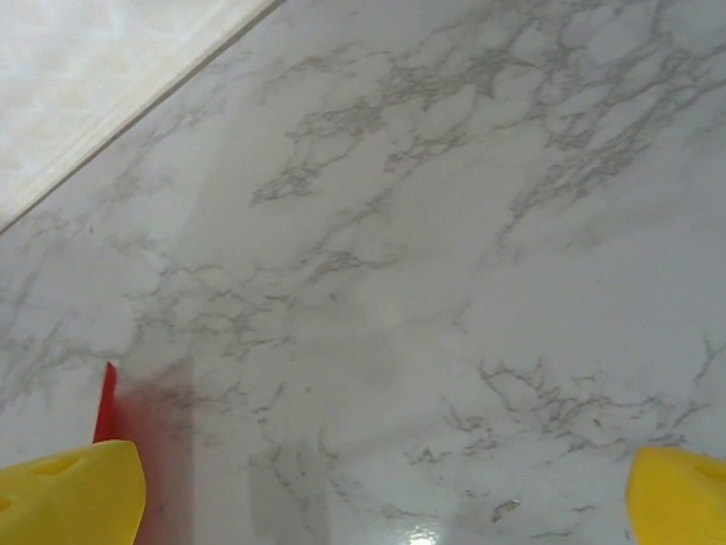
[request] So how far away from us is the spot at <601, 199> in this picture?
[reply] Around 0.237 m.
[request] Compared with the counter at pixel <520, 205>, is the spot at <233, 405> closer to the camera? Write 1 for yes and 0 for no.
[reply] 0
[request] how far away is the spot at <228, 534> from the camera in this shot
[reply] Looks like 0.317 m.
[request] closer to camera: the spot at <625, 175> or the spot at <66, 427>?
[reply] the spot at <625, 175>
